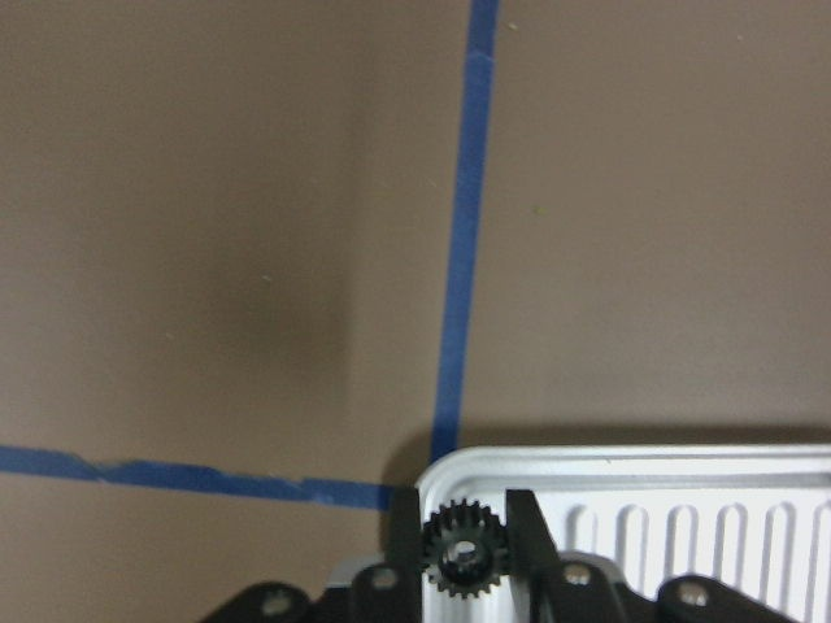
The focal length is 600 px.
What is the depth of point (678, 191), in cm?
22.3
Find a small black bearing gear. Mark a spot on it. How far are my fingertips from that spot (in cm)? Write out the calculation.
Where the fingertips would meet: pixel (462, 528), depth ≈ 16.0 cm
Small black bearing gear: pixel (465, 537), depth ≈ 13.7 cm
Forward = object depth − fingertip depth = 13.7 − 16.0 = -2.3 cm
Right of the fingertips ≈ -0.1 cm
Down from the fingertips ≈ -0.6 cm
Straight-line distance = √(forward² + right² + down²) = √((-2.3)² + (-0.1)² + (-0.6)²) = 2.4 cm
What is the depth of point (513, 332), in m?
0.224
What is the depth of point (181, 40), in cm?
20.7
